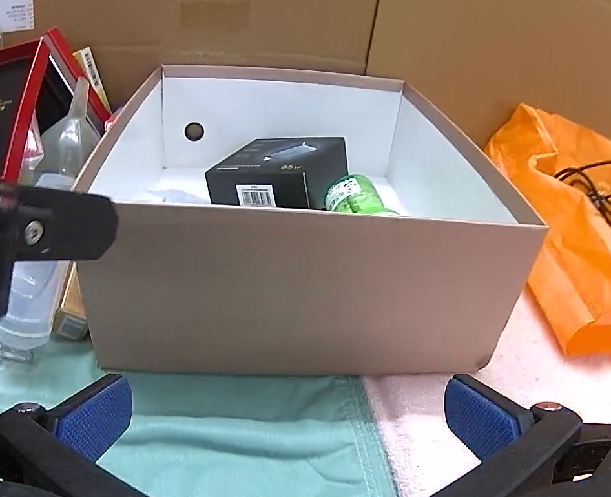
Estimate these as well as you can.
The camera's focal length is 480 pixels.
How far are the orange bag at x=594, y=244 and pixel x=202, y=468 from each other in m? Roughly is fine. -> Looks like 0.34m.
Pixel x=481, y=131 from pixel x=565, y=463, distance in m? Roughly is fine. -> Somewhere around 0.51m.
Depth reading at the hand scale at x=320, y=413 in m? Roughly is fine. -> I can't tell, because I don't see any hand scale.
Where in the image do you see the green cloth, and how far from the camera (in m)? -> x=245, y=444, 0.25m
Between pixel x=201, y=19 and pixel x=602, y=316, which is at greater depth? -> pixel x=201, y=19
